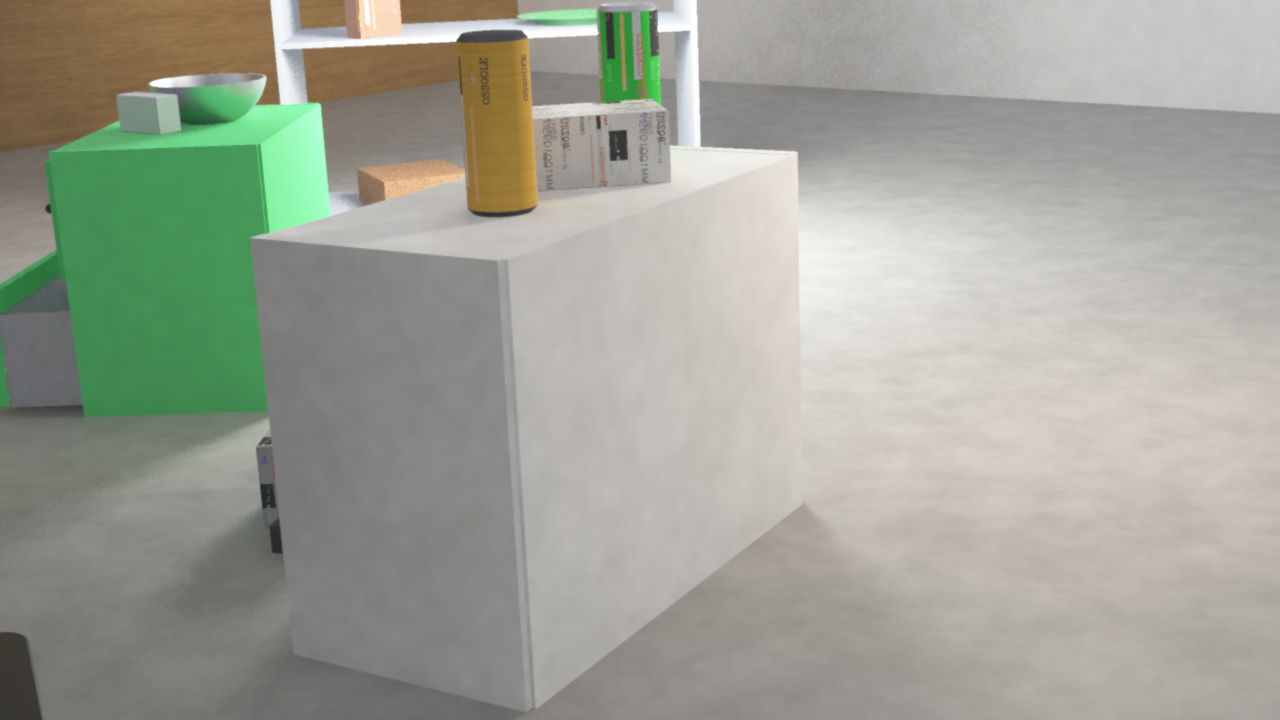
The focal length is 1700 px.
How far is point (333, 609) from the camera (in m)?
1.280
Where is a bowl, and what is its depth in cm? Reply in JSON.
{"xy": [214, 97], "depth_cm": 198.9}
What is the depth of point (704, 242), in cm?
136.0
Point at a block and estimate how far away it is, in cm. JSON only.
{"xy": [148, 113], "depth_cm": 195.9}
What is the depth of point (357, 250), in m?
1.177
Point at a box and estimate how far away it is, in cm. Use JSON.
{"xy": [601, 144], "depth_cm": 136.1}
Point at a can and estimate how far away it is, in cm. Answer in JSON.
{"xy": [497, 122], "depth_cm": 124.1}
